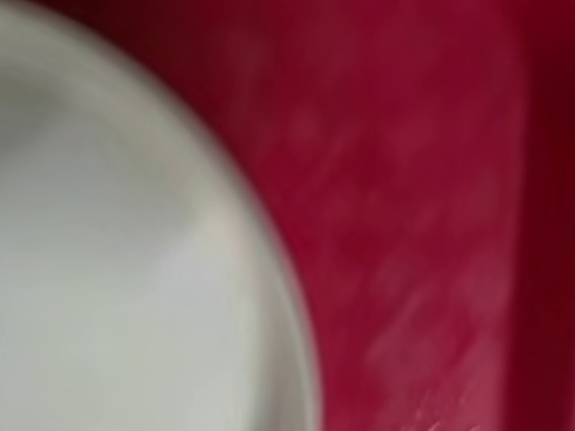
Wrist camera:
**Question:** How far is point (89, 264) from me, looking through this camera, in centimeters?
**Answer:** ~15.5 cm

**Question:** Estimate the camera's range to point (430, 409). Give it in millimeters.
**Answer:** ~159 mm

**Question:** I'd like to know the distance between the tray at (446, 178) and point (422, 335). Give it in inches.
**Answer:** ~1.5 in

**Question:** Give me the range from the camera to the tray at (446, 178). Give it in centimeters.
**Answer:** ~15.0 cm

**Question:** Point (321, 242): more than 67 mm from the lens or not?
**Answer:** yes

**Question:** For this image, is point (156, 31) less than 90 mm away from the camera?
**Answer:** no

